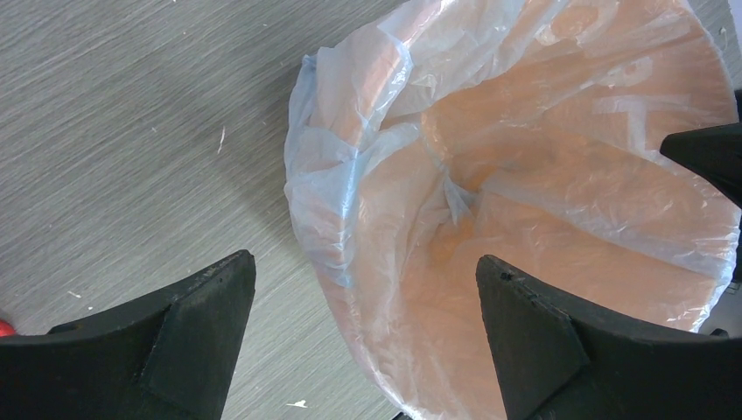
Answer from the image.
(1) distance gripper fingertips→the bag near column 486, row 114? Tell me briefly.
Solution: Approximately 24.1cm.
